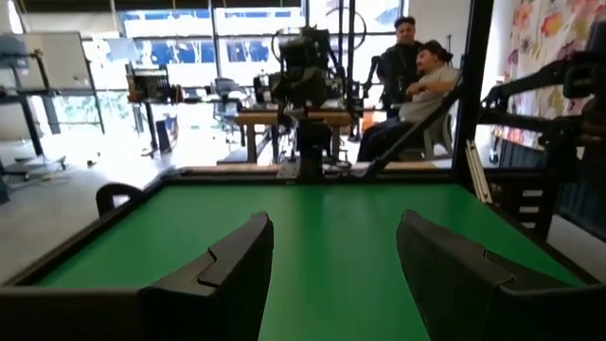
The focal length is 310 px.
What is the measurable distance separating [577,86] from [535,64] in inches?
128.68

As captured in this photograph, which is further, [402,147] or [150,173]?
[150,173]

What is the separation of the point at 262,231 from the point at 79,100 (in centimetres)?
541.0

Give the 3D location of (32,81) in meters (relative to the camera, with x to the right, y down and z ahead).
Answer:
(-3.489, -1.173, 3.870)

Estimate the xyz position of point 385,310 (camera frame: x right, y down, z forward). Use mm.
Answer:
(95, 163, 364)

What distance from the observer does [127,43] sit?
4.18m

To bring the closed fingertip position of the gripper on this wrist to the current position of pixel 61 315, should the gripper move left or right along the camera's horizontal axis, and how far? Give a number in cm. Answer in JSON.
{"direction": "left", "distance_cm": 3.9}

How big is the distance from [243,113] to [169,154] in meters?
2.25

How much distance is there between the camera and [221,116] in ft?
13.67

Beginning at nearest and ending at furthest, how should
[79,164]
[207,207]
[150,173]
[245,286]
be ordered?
1. [245,286]
2. [207,207]
3. [150,173]
4. [79,164]

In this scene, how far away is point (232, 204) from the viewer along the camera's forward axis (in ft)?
2.22

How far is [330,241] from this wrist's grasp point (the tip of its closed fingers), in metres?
0.42

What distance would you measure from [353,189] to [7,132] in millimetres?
5373

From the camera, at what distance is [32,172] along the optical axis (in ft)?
12.28

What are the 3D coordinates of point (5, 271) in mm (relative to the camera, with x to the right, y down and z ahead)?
(-1990, 645, 2011)

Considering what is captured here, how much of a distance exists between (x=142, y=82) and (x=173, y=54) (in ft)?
2.50

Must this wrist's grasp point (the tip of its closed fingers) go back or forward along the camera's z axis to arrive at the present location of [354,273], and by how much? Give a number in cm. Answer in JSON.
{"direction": "forward", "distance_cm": 32.4}

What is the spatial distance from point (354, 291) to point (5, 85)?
5120 mm

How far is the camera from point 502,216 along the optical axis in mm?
586

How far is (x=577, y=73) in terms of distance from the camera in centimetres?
70.7

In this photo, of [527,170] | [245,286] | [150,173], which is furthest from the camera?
[150,173]

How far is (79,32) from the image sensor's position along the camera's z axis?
404.5 cm

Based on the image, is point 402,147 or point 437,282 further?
point 402,147

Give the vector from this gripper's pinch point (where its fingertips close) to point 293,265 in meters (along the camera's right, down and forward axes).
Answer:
(-0.029, 0.117, 0.344)

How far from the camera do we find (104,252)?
0.49 metres

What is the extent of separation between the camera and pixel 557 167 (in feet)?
2.50
